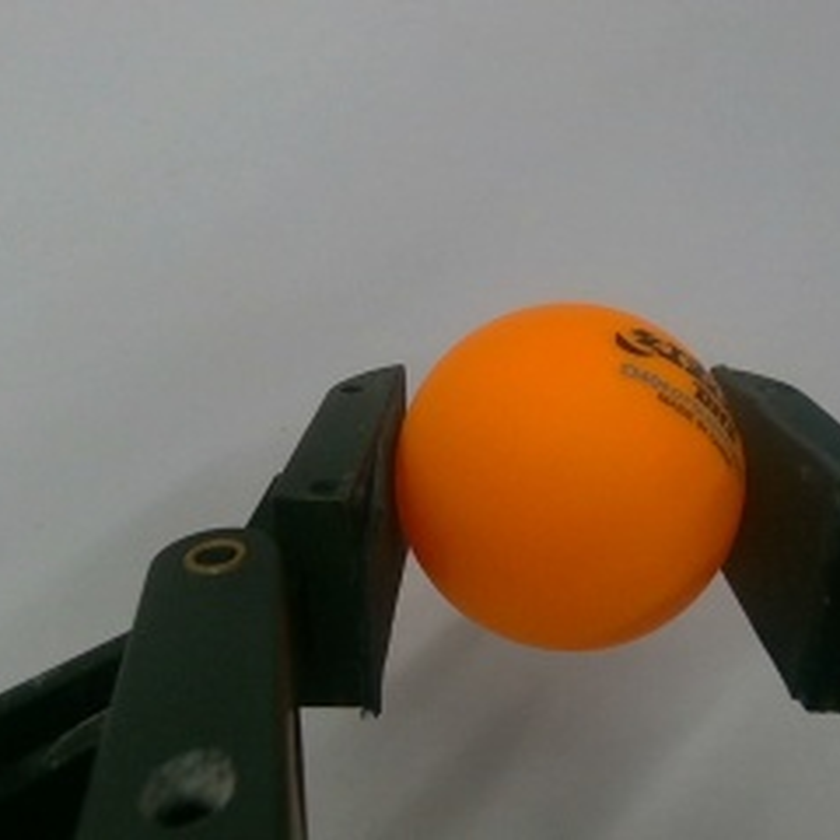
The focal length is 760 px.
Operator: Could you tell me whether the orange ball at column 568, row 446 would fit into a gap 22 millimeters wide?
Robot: no
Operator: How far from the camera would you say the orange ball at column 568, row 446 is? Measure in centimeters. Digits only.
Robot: 8
